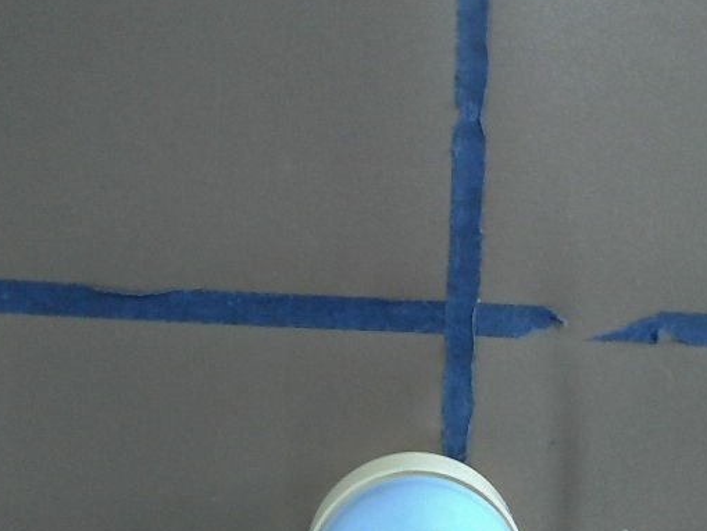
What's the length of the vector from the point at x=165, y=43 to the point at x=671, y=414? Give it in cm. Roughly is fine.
19 centimeters

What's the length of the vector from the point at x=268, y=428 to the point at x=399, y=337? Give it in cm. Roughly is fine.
5 centimeters

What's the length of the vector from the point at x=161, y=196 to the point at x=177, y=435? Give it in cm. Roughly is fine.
7 centimeters

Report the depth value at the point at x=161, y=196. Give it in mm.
191 millimeters

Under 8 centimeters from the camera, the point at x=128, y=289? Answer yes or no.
no

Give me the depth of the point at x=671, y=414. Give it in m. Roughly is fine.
0.19 meters

